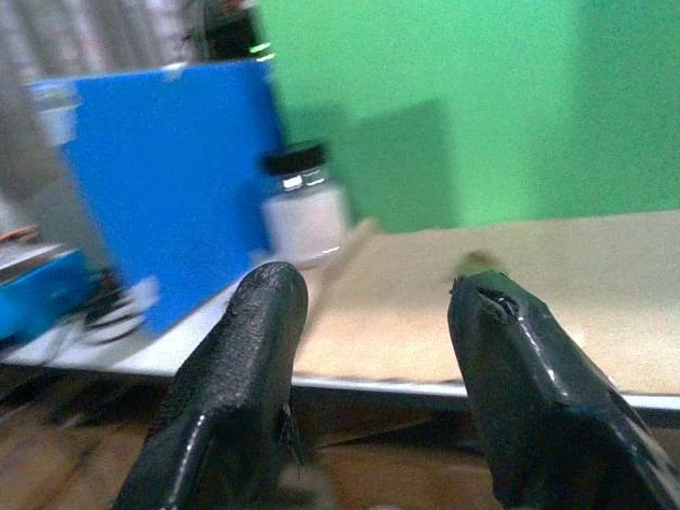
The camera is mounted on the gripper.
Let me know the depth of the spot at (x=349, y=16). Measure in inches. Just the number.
21.6
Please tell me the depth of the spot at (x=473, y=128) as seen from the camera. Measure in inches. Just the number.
21.8
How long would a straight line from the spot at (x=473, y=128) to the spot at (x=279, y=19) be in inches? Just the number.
11.7
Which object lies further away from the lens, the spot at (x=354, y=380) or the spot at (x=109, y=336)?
spot at (x=109, y=336)
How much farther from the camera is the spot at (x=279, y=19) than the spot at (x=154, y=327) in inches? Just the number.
3.1
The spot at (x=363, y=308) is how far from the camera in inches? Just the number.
18.1
